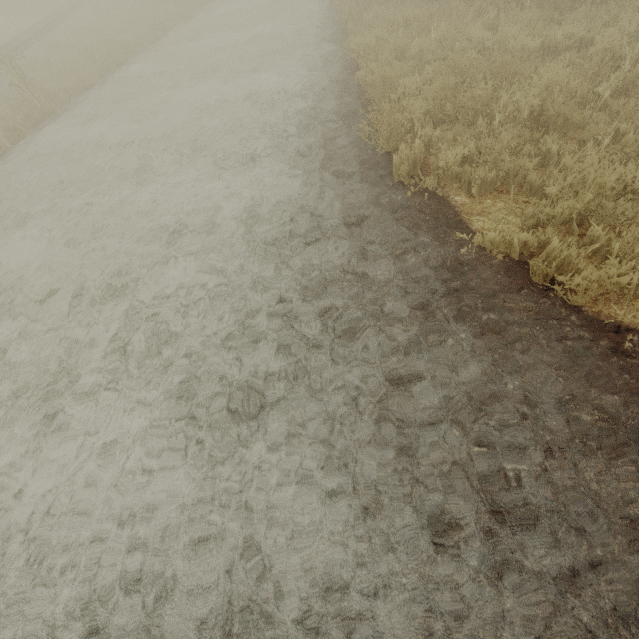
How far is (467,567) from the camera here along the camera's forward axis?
91.5 inches

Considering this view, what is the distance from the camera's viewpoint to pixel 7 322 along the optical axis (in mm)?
5172

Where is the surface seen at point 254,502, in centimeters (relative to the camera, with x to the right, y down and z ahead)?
(-59, 166, 289)

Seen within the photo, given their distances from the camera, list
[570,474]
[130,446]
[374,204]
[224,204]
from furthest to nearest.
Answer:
[224,204] > [374,204] > [130,446] > [570,474]

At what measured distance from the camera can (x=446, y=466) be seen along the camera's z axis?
2697mm

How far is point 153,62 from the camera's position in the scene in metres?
12.3

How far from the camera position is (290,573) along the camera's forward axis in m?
2.54

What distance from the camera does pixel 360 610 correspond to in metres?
2.33

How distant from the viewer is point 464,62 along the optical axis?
19.0 ft

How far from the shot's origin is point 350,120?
635 centimetres

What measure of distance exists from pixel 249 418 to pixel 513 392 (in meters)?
2.56

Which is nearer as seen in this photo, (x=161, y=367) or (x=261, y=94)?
(x=161, y=367)

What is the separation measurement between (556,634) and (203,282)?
490 centimetres

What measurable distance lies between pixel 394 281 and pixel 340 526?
2.62 metres

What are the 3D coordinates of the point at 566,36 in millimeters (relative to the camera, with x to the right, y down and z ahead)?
(4508, -5163, 5828)

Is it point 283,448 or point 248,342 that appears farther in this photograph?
point 248,342

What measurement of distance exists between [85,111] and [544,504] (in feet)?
48.5

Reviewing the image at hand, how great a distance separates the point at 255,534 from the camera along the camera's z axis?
2.74 metres

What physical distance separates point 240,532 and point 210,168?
6479 millimetres

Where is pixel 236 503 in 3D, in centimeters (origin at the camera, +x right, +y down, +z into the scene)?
(-76, 168, 291)

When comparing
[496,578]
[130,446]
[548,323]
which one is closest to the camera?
[496,578]

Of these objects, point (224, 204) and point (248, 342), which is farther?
point (224, 204)

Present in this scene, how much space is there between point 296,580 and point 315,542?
0.29 metres
